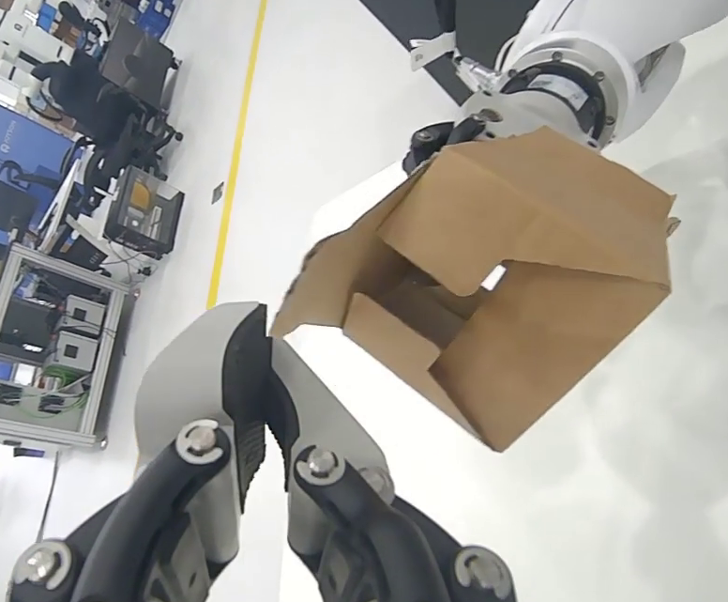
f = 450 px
[request] Does the gap between the lens and the spot at (263, 351) exceed 0.7 feet?
[reply] nope
[request] Does the gap between the lens and the spot at (198, 121) exceed 8 feet?
[reply] yep
[request] Does the gap between the lens and the spot at (335, 471) exceed 0.54 feet?
[reply] nope
[request] Does the gap between the lens and the spot at (114, 54) exceed 6 feet?
[reply] yep
[request] Does the gap between the lens and the spot at (717, 523) exceed 2.2 feet?
[reply] nope
[request] Does the gap between the lens and the spot at (35, 35) exceed 8 feet?
[reply] yep
